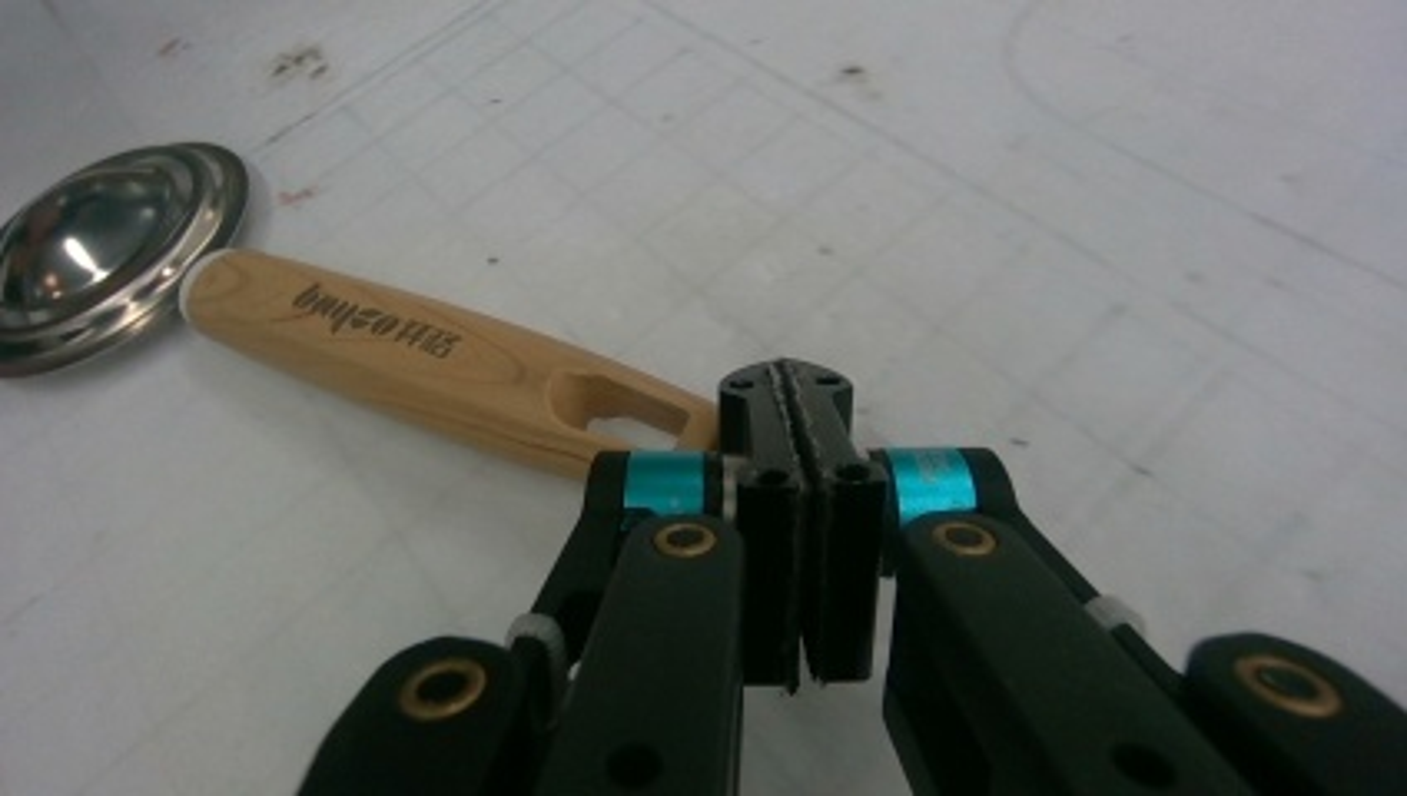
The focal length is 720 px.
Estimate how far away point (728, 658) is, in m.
0.055
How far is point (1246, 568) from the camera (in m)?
0.102
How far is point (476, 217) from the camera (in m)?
0.162
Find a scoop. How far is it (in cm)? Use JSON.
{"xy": [104, 250], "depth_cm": 16.4}
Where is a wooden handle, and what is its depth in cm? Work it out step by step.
Location: (423, 356)
Edges: (427, 427), (467, 314)
Apparent span = sqrt((467 - 427)**2 + (427 - 314)**2) = 120 px
True span ~ 2.1 cm
Depth = focal length * true span / apparent span = 720 * 2.1 / 120 = 12.6 cm
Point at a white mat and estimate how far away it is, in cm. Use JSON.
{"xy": [1030, 263], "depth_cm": 13.2}
